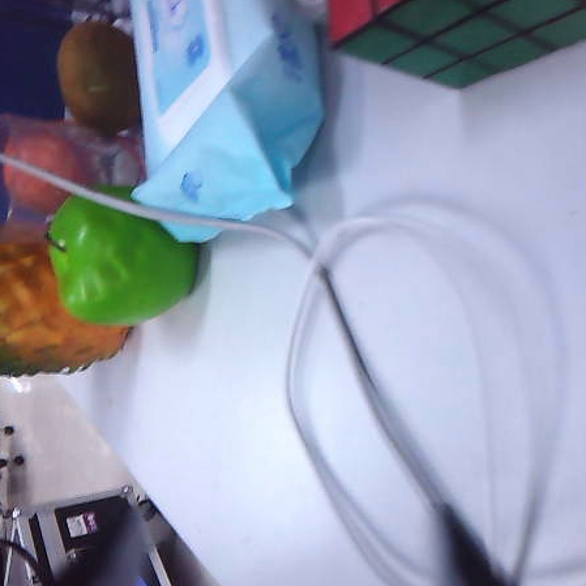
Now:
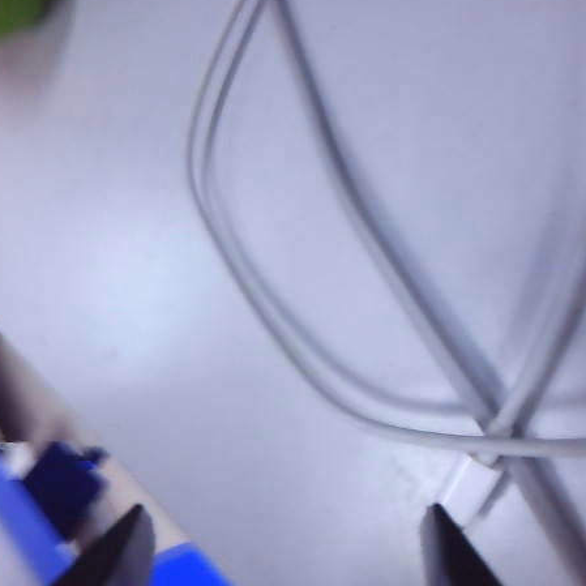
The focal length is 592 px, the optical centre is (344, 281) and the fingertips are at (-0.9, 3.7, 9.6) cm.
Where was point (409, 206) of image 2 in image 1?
[421, 418]
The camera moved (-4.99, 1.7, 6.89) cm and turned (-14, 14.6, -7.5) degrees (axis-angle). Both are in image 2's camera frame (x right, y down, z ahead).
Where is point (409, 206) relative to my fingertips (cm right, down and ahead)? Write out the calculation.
Same point in image 1: (421, 418)
Lens distortion: small
Corrected for the turn = (421, 418) rotated by (14, -14.6, 7.5) degrees = (260, 270)
Parallax in x = 260 - 409 = -149 px
Pixels from centre = 260 - 344 = -84 px
Depth = (focal length * move right - pixels from centre * move ahead) / parallax = (592 * (-4.99) - (-84) * 6.89) / (-149) = (-2954.08 - (-578.76)) / (-149) = -2375.32 / (-149) = 15.9 cm
Right of the camera = (x - centre x) * depth / focal length = (409 - 344) * 15.9 / 592 = 1.7 cm
Down from the camera = (y - centre y) * depth / focal length = (206 - 281) * 15.9 / 592 = -2.0 cm
Offset = (right, down, depth) - fingertips = (1.7, -2.0, 15.9) - (-0.9, 3.7, 9.6) = (2.6, -5.7, 6.3) cm
Is that point where the fingertips would close? no
